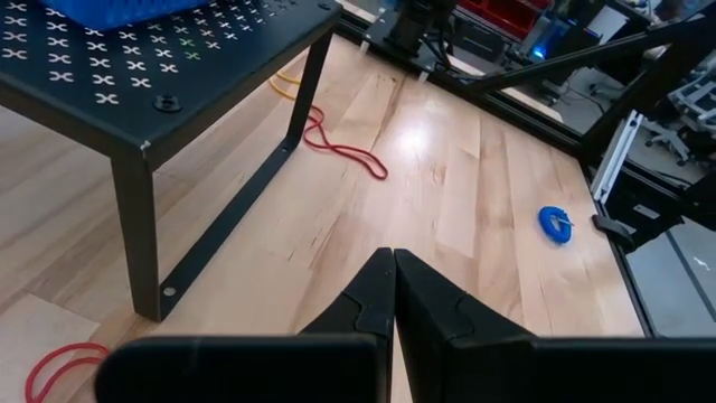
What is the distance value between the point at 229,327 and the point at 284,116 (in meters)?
0.24

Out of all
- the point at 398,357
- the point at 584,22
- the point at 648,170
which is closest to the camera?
the point at 398,357

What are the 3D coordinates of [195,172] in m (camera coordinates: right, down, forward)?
(-0.134, -0.026, 0.291)

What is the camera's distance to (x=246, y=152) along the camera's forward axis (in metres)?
0.33

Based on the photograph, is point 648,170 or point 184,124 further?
point 648,170

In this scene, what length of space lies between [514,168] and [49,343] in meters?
0.51

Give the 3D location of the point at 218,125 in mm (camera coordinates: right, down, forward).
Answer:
(-134, -74, 339)

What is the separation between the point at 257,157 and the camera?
330mm

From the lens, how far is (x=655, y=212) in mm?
633

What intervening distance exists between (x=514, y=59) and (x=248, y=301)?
12.784 ft

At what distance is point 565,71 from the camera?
0.55m

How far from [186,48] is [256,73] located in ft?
0.10

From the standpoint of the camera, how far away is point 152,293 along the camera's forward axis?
18.4 centimetres

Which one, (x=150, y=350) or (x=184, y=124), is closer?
(x=150, y=350)

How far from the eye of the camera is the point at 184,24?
0.17 metres

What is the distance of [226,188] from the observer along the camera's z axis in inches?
11.52

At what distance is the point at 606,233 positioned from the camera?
48.2 cm
